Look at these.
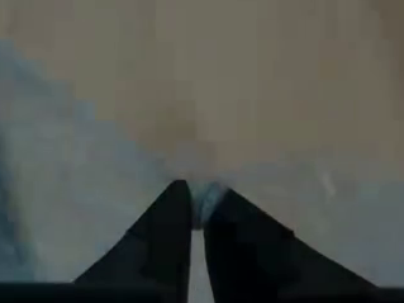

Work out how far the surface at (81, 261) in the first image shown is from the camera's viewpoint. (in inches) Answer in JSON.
{"estimate_in": 10.2}
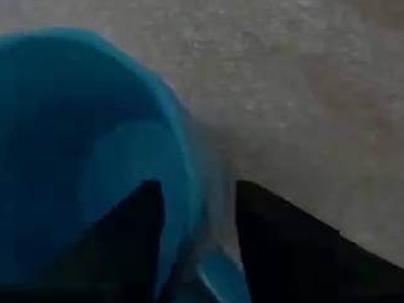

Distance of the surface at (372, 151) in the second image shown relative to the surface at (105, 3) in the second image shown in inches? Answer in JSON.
{"estimate_in": 6.1}
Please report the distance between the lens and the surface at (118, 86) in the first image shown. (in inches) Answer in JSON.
{"estimate_in": 11.0}
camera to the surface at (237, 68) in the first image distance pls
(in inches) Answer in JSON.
{"estimate_in": 11.3}
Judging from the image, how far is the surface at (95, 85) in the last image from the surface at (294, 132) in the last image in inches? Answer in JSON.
{"estimate_in": 3.7}
